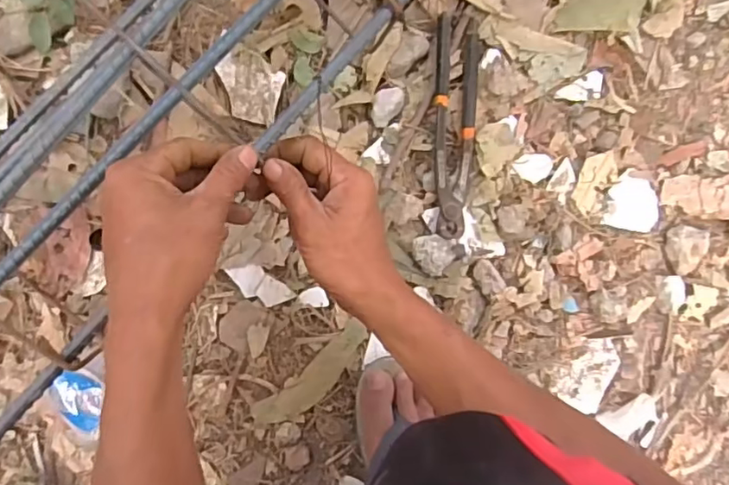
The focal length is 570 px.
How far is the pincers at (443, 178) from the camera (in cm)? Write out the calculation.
Opposite edges: (453, 18), (440, 236)
Physical size ~ 21.7 cm
Apparent size = sqrt((453 - 440)**2 + (236 - 18)**2) = 218 px
Distance from the camera = focal length * physical size / apparent size = 570 * 21.7 / 218 = 56.7 cm
